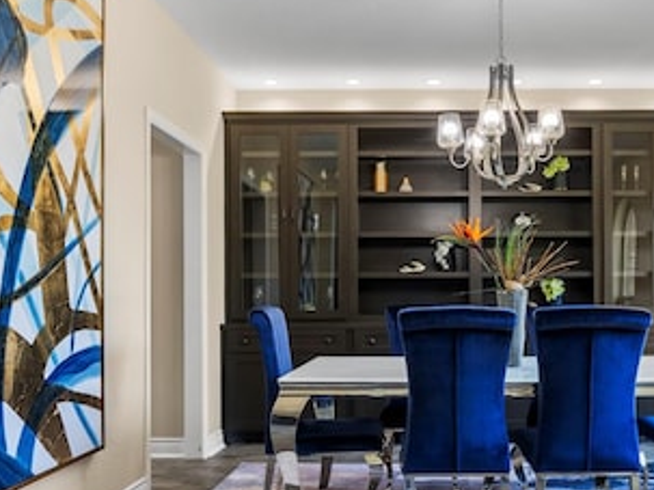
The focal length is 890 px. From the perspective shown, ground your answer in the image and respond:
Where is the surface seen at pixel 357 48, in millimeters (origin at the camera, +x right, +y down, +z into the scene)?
(201, -1235, 5681)

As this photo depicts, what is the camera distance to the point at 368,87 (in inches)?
266

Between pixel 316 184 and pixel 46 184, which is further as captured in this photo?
pixel 316 184

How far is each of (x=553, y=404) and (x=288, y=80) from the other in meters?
4.02

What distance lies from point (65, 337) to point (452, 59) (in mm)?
3380

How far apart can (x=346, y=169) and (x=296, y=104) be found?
2.53 feet

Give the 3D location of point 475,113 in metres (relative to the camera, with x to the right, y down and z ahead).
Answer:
(1.10, -0.97, 6.49)

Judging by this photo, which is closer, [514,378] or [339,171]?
[514,378]

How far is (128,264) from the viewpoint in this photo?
14.5 ft

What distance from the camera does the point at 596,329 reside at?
3117 mm

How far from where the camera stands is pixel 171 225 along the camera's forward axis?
241 inches

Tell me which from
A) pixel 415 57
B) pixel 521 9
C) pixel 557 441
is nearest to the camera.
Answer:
pixel 557 441

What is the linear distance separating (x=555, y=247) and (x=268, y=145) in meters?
2.24

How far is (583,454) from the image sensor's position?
322 centimetres

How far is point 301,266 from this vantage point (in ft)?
21.2

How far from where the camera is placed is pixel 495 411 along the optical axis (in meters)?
3.28

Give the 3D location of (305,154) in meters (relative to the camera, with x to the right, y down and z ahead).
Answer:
(-0.14, -0.65, 6.55)

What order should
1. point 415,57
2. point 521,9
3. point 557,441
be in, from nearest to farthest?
1. point 557,441
2. point 521,9
3. point 415,57

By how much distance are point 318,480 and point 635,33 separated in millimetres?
3216

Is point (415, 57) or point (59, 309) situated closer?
point (59, 309)

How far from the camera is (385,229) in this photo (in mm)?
6849

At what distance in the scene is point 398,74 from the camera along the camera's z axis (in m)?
6.34

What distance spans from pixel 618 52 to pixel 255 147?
2620 millimetres
